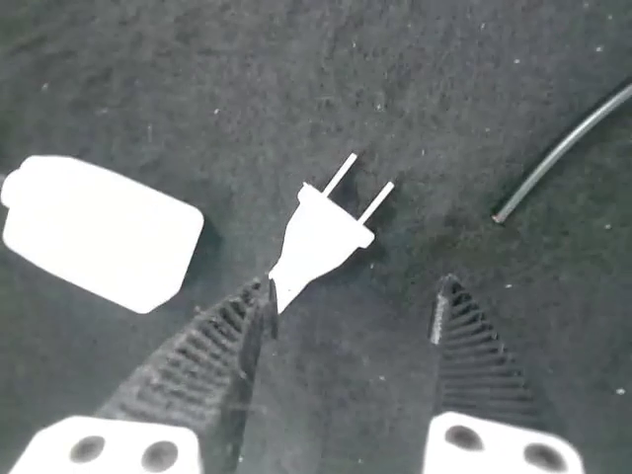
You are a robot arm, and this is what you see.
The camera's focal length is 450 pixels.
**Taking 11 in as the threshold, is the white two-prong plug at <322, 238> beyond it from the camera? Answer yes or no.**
no

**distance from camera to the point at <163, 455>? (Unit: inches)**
2.9 in

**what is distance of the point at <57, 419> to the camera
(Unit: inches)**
6.0 in

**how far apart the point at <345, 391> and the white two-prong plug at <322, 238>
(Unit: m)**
0.050 m

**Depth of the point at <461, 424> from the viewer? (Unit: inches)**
3.0 in

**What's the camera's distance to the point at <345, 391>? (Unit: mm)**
141 mm

